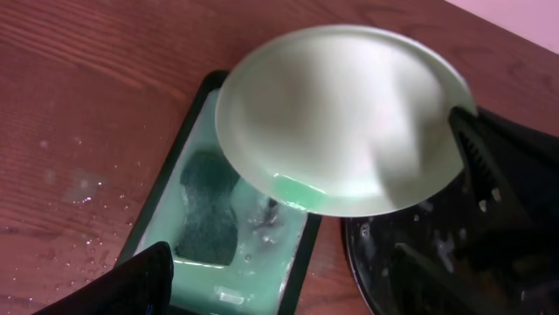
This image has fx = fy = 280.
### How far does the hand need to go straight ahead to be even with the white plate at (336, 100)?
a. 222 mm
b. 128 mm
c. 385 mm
b

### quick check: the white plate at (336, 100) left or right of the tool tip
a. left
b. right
b

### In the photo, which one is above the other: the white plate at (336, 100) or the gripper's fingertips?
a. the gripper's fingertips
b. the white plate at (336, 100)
b

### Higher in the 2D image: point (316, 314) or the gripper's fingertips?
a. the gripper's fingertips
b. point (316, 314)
a

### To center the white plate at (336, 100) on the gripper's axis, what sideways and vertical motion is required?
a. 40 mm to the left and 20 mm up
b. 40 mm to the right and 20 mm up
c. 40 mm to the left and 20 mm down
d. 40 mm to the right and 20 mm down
b

